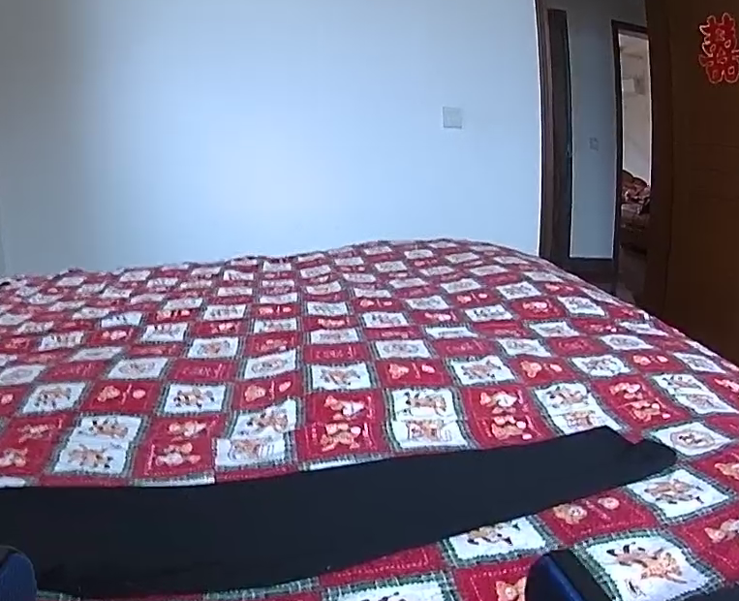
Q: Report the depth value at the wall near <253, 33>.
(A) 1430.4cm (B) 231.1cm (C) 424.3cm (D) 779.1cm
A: (B)
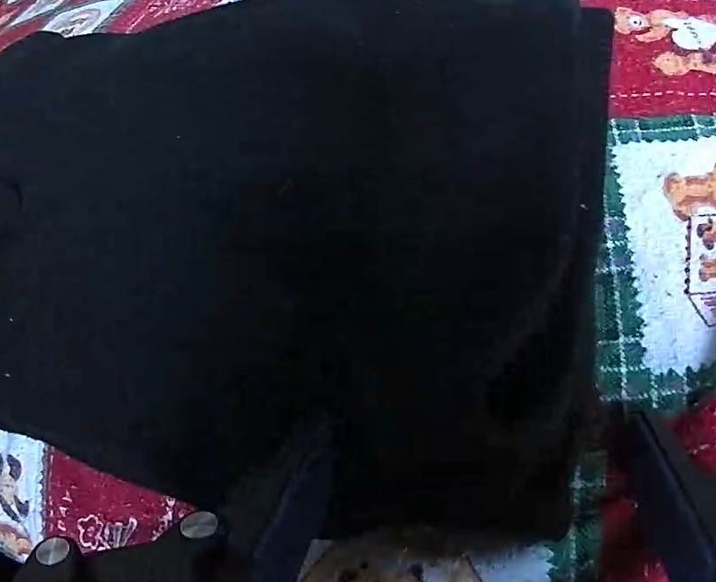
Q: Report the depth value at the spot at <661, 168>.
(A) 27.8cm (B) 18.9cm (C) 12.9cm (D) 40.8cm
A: (C)
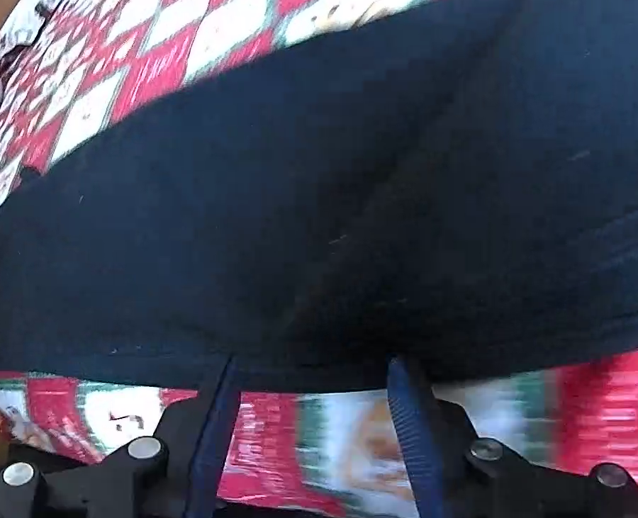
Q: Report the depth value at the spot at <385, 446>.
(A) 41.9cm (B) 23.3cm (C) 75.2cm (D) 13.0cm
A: (D)
